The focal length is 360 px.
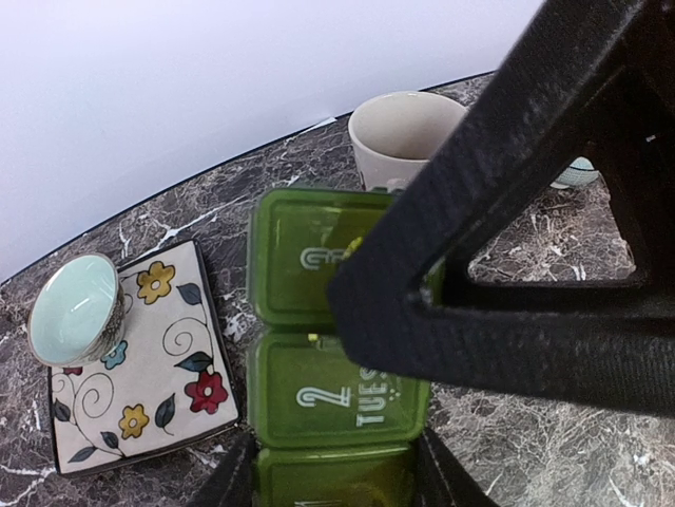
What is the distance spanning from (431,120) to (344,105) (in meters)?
0.28

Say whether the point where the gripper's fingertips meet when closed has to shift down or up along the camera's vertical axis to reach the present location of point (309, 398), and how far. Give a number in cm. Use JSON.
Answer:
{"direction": "up", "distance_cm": 2.4}

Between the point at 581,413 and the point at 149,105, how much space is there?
0.56 m

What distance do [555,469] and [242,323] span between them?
0.29 metres

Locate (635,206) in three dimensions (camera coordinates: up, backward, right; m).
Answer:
(0.011, -0.059, 0.067)

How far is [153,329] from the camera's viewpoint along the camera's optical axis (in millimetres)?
320

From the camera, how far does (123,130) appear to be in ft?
1.32

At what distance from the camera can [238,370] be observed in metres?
0.29

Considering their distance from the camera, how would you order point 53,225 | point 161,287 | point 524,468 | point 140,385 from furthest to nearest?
1. point 53,225
2. point 161,287
3. point 140,385
4. point 524,468

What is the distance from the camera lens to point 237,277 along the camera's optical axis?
0.35m

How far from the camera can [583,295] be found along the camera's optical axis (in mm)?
62

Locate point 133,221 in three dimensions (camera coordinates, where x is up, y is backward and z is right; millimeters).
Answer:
(45, -436, -262)

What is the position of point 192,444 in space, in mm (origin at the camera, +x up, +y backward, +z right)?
(-147, -243, -106)

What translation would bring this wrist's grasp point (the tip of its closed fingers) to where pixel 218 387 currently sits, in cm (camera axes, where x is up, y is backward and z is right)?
(-5.3, -18.0, -9.2)

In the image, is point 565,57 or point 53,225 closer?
point 565,57

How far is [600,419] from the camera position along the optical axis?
21.4 centimetres

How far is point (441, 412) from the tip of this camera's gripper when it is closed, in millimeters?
189

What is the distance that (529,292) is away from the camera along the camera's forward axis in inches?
2.75

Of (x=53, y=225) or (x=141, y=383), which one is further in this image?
(x=53, y=225)

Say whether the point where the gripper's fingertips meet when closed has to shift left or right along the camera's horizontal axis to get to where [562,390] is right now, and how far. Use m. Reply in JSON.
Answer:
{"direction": "right", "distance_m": 0.027}

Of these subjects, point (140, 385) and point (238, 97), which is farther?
point (238, 97)

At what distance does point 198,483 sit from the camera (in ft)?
0.78

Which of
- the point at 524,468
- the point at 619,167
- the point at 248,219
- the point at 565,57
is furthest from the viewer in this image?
the point at 248,219

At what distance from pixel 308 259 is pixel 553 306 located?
5.1cm

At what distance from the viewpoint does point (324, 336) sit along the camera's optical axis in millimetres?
73

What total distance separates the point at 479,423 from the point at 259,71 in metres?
0.46
